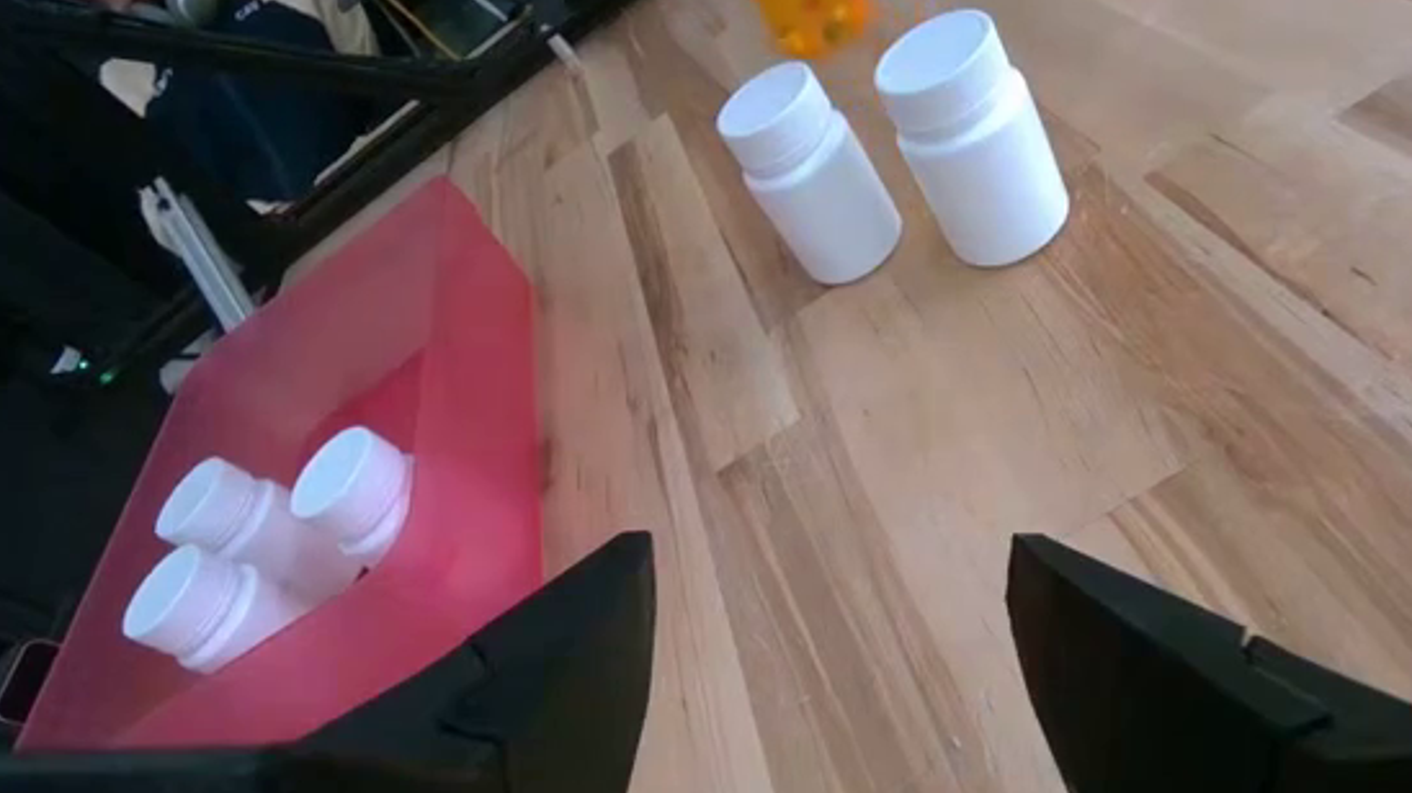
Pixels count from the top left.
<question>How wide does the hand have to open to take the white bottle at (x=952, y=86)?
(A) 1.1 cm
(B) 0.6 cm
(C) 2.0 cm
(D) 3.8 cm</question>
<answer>(D) 3.8 cm</answer>
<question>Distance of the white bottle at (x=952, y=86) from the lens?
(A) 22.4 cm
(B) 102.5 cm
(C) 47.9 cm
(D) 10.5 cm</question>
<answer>(A) 22.4 cm</answer>
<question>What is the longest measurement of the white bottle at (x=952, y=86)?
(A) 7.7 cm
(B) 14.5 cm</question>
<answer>(A) 7.7 cm</answer>
